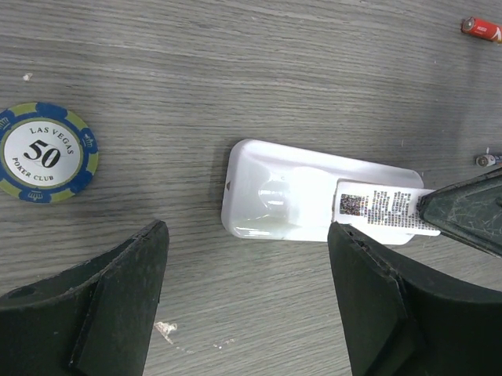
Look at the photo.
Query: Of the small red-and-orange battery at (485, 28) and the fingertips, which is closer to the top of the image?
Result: the small red-and-orange battery at (485, 28)
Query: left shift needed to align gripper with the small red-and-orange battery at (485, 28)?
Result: no
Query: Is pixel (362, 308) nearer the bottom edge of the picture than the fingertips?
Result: yes
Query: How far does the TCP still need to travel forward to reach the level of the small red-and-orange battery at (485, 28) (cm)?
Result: 16.0 cm
